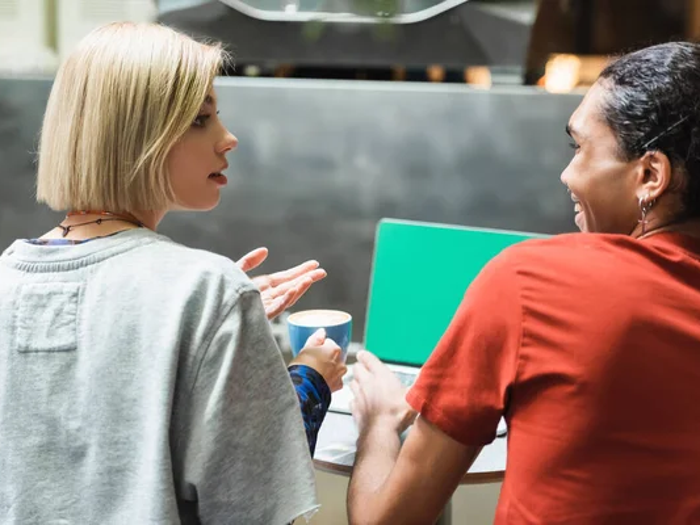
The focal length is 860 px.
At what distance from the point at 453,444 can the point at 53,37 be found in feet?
8.61

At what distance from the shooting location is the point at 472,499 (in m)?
2.59

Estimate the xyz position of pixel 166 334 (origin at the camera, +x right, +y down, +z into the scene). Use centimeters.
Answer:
(-20, 8, 94)

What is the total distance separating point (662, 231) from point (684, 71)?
20 centimetres

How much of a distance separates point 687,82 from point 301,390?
0.63m

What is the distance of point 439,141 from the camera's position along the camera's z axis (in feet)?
9.40

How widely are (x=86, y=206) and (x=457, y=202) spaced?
197 cm

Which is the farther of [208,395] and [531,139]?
[531,139]

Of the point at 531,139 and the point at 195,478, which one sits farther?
the point at 531,139

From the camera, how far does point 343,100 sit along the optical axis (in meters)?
2.91

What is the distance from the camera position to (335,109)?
2922 mm

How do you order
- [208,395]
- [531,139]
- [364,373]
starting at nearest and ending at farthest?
[208,395] < [364,373] < [531,139]

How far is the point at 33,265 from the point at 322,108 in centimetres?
201

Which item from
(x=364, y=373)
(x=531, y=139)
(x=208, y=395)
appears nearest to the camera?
(x=208, y=395)

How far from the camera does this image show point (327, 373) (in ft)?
4.05

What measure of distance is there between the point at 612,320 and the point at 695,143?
25 cm

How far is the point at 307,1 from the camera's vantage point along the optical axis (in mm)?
3036

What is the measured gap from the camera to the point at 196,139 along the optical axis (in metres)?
1.10

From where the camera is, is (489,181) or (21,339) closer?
(21,339)

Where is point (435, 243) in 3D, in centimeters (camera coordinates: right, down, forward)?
(20, -5, 205)

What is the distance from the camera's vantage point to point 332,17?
3019mm

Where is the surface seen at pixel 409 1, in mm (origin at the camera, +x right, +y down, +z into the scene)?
(204, -900, 2969)

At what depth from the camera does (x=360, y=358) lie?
1494 mm
